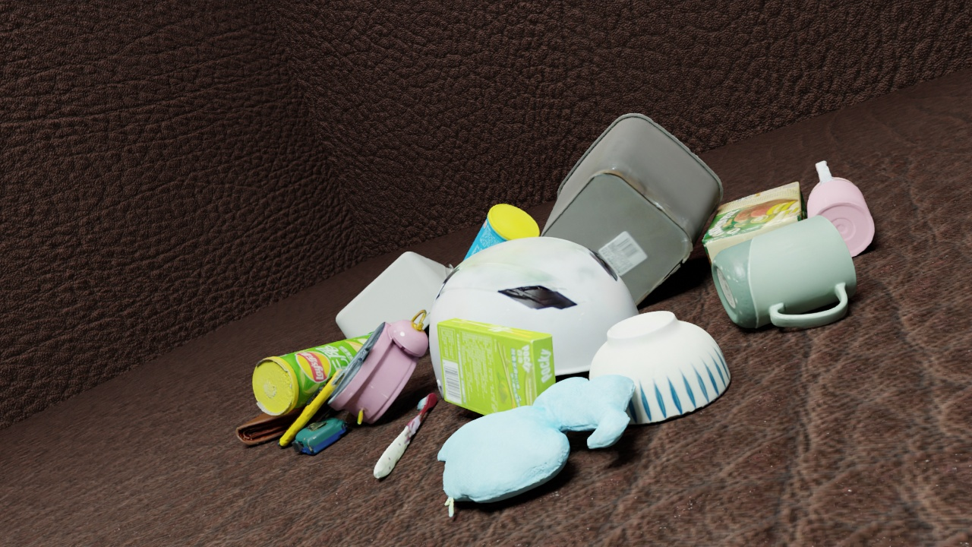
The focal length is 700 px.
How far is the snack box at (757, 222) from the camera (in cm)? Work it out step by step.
Edges: (702, 241), (801, 193)
True size ≈ 14.4 cm
Size in the image = √((801 - 702)² + (241 - 193)²) = 110 px
Depth = focal length · true size / size in the image = 700 · 14.4 / 110 = 91.6 cm
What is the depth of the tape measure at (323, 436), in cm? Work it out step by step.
Edges: (296, 450), (342, 419)
True size ≈ 6.5 cm
Size in the image = √((342 - 296)² + (450 - 419)²) = 55 px
Depth = focal length · true size / size in the image = 700 · 6.5 / 55 = 82.7 cm
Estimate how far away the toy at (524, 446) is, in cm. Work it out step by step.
Edges: (443, 482), (632, 396)
True size ≈ 16.0 cm
Size in the image = √((632 - 443)² + (482 - 396)²) = 208 px
Depth = focal length · true size / size in the image = 700 · 16.0 / 208 = 53.8 cm
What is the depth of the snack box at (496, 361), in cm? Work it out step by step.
Edges: (440, 368), (554, 368)
True size ≈ 10.8 cm
Size in the image = 554 - 440 = 114 px
Depth = focal length · true size / size in the image = 700 · 10.8 / 114 = 66.3 cm
